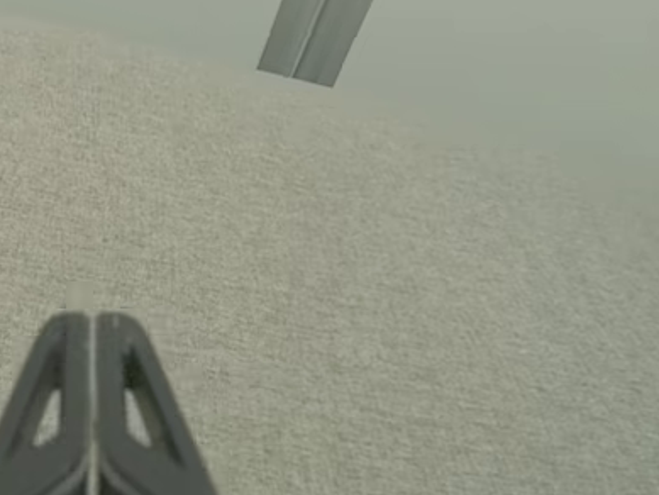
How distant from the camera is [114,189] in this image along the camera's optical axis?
0.962ft

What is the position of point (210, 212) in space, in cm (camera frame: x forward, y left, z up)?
(30.4, 4.2, 1.3)

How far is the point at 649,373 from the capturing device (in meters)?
0.331

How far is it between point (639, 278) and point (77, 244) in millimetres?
241

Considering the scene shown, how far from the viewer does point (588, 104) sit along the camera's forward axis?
86.5 cm

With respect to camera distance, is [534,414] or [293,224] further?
[293,224]

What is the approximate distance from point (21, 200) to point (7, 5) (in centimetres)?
49.9

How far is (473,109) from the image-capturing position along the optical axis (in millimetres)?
841

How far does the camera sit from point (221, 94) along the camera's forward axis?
40.8 cm

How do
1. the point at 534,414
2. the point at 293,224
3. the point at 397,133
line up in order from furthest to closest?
the point at 397,133 → the point at 293,224 → the point at 534,414

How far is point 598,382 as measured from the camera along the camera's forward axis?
0.312 metres

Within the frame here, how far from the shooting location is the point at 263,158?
0.358m

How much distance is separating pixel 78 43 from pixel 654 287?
0.911 feet

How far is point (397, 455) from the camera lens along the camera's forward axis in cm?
24.4

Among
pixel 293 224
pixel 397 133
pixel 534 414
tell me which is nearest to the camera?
pixel 534 414

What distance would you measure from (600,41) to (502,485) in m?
0.653

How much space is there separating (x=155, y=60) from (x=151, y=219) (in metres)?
0.166

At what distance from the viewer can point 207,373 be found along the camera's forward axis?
0.237 m

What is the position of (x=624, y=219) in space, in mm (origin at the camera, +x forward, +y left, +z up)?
(444, -131, 12)

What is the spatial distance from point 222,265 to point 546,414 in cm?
11.0

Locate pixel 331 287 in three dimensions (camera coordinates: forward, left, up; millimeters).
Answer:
(295, 0, -13)
